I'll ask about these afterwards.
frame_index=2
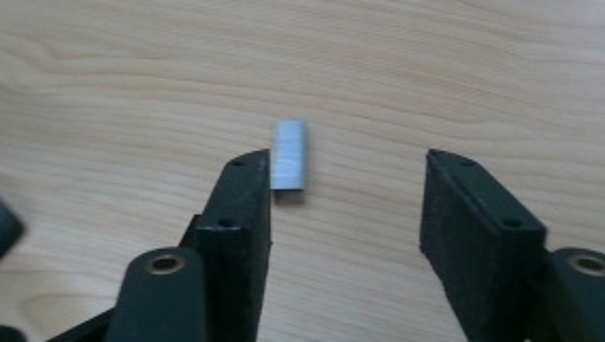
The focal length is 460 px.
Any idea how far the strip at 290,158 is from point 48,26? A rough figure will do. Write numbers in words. one hundred eighty-nine millimetres
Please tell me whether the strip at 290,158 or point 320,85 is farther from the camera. point 320,85
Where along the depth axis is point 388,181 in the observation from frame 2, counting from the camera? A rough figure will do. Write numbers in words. one hundred eighty-one millimetres
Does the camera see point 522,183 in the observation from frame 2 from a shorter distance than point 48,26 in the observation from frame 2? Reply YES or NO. YES
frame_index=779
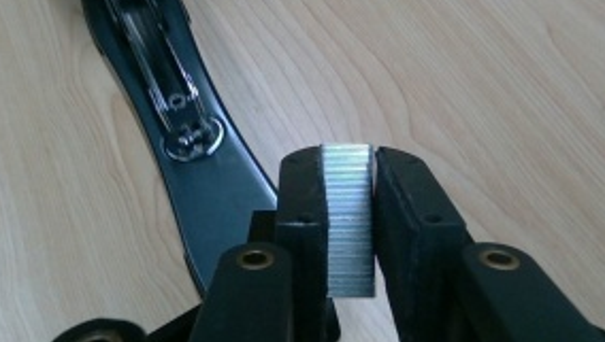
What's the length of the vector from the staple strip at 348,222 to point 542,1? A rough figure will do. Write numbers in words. two hundred forty-one millimetres
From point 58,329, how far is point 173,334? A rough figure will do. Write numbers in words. one hundred sixty-three millimetres
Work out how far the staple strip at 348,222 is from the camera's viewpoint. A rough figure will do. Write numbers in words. one hundred one millimetres
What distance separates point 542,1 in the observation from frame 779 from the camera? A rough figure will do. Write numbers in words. two hundred sixty-eight millimetres
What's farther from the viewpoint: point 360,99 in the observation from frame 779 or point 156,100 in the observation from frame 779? point 360,99 in the observation from frame 779
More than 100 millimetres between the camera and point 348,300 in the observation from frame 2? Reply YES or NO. YES
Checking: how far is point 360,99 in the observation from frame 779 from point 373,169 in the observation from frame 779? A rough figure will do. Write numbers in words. one hundred forty-three millimetres
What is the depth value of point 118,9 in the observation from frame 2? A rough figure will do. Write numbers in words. two hundred seventy-five millimetres
